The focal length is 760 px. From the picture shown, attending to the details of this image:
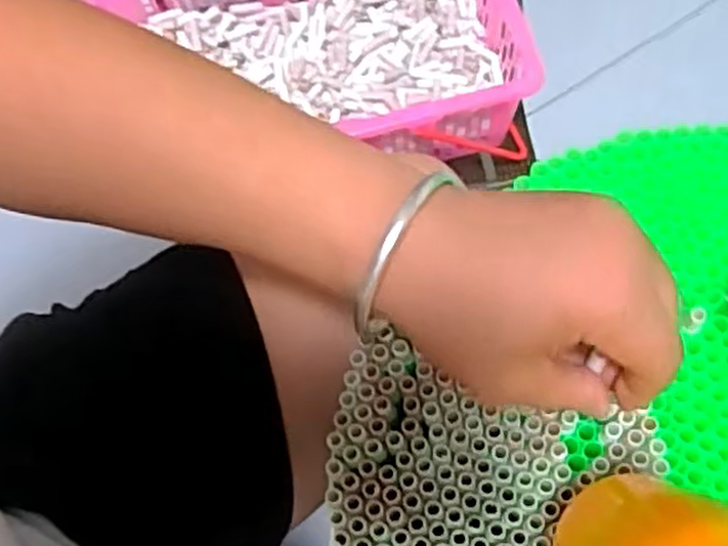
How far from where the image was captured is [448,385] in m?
0.319

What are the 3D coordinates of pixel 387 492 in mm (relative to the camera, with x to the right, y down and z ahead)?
(11, 93, 306)

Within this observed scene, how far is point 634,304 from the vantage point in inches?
9.26

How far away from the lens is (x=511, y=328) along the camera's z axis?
0.812ft

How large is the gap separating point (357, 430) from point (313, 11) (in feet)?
1.629

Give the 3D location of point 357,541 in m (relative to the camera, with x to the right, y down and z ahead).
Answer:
(-0.002, 0.112, 0.300)

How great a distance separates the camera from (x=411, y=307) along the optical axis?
10.29 inches

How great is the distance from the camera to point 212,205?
284 mm

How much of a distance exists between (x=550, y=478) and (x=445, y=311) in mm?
97

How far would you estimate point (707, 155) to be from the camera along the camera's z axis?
0.361m

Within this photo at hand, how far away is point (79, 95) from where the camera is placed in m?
0.290

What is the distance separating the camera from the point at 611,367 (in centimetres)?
29.1

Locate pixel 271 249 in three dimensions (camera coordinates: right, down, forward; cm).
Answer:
(-3.1, -0.6, 28.2)

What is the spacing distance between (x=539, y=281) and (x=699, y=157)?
0.171m

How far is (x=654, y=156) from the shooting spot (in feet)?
1.200

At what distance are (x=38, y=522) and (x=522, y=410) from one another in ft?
0.813
